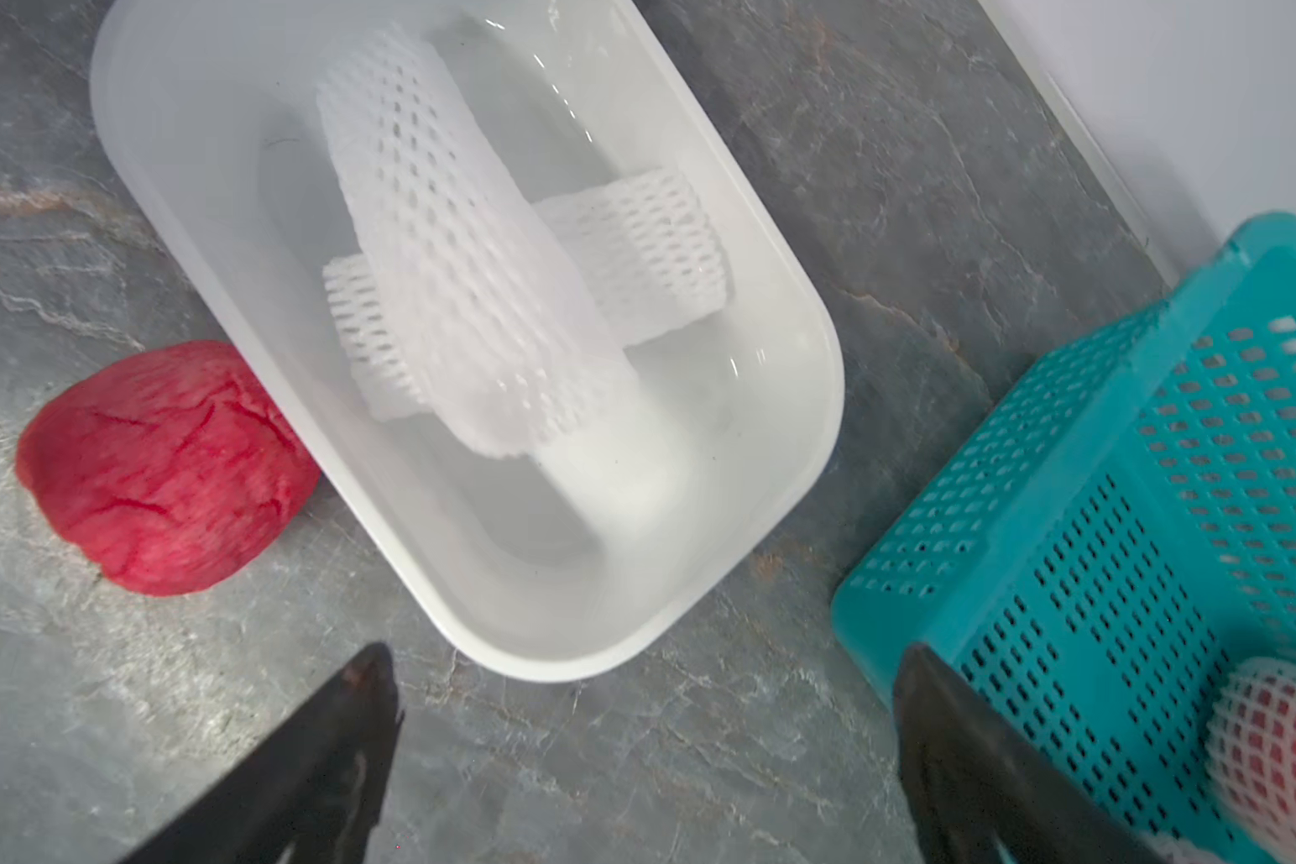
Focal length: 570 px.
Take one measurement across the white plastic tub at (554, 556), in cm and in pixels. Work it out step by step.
True size ≈ 16.1 cm
Edges: (270, 391), (697, 106)
Apparent size = √((697 - 270)² + (391 - 106)²) = 513 px
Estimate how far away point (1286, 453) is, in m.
0.265
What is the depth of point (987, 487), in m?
0.229
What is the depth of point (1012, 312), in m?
0.314
